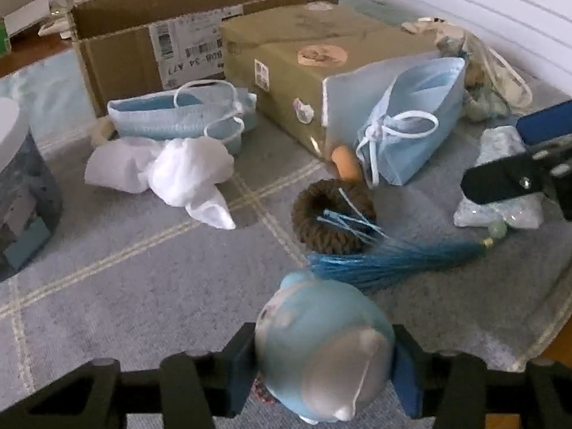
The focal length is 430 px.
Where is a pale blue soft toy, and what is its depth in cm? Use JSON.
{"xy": [324, 342], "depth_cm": 11.6}
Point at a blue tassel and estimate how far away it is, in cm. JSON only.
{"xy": [392, 258], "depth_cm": 20.0}
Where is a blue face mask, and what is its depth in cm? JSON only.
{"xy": [418, 111], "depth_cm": 21.7}
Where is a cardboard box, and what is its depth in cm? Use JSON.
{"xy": [150, 38], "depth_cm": 27.6}
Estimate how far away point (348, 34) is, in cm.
26.0
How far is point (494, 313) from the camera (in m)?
0.186
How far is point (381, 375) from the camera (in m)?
0.120
